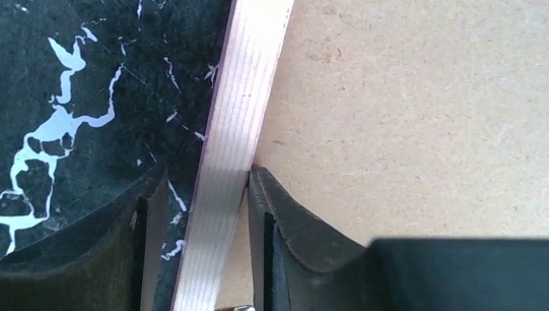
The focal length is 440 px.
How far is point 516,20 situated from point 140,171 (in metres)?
0.134

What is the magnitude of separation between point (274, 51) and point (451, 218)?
0.095 meters

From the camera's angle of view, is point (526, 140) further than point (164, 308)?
No

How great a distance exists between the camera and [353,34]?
0.451ft

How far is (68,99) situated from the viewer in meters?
0.141

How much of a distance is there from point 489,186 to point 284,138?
0.080 meters

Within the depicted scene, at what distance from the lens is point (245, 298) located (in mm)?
182

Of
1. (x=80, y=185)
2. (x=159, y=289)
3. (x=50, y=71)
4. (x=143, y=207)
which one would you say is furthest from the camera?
(x=159, y=289)

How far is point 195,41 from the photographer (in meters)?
0.137

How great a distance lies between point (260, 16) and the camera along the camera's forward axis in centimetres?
12.5

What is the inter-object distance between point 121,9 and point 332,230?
9.2 cm

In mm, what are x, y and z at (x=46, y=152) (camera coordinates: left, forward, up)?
(82, 150, 1)

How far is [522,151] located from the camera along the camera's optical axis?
0.166 meters

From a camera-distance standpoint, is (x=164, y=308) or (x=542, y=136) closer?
(x=542, y=136)

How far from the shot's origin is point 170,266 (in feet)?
0.592

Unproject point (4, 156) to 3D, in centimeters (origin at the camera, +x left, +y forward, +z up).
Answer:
(9.7, 14.9, 0.0)

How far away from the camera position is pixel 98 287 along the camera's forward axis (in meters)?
0.070

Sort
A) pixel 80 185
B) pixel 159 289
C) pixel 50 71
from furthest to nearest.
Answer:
pixel 159 289 > pixel 80 185 > pixel 50 71

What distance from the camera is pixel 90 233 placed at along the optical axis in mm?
86

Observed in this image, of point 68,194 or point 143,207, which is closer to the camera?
point 143,207

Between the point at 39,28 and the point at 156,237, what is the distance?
0.075m

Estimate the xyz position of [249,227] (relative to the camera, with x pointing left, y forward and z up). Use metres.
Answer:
(0.009, 0.155, -0.025)

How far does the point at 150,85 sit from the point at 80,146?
1.38 inches
